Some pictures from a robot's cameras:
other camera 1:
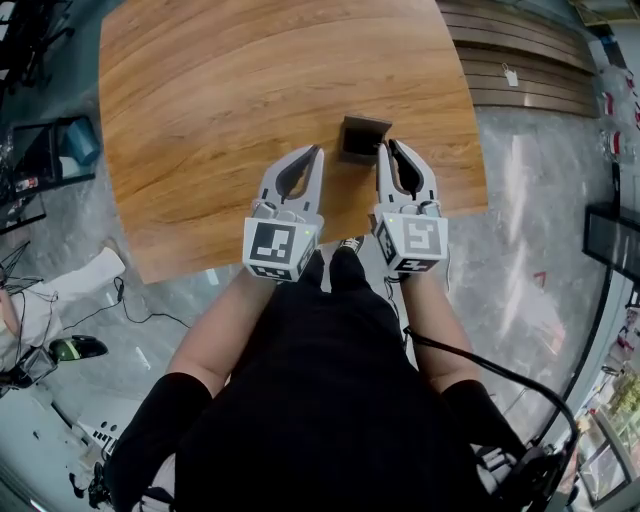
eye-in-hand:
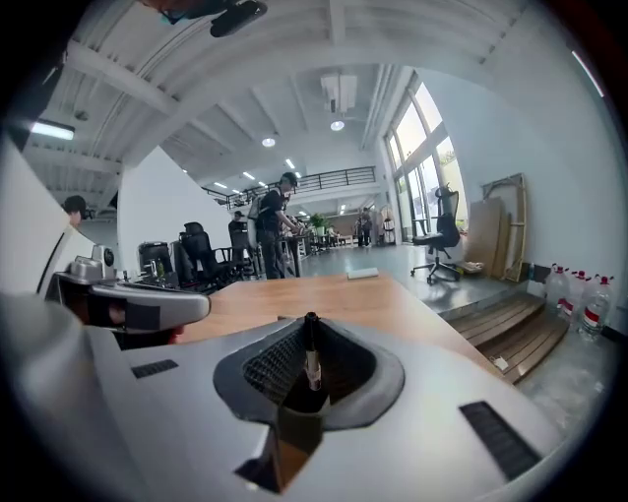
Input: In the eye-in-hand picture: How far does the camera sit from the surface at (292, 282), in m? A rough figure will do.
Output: 0.9 m.
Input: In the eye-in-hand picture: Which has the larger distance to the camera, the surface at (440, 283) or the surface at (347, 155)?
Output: The surface at (347, 155).
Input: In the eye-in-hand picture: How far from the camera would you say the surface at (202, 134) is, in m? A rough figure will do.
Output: 3.9 m.
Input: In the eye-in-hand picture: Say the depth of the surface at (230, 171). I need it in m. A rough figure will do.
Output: 5.9 m.
